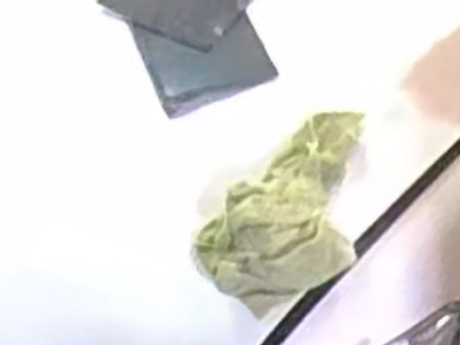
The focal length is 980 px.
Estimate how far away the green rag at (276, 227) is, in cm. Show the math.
Edge pixels: (196, 264), (362, 118)
Physical size ≈ 19.4 cm
Apparent size = √((362 - 196)² + (264 - 118)²) = 221 px
Distance from the camera = focal length × physical size / apparent size = 980 × 19.4 / 221 = 86.0 cm
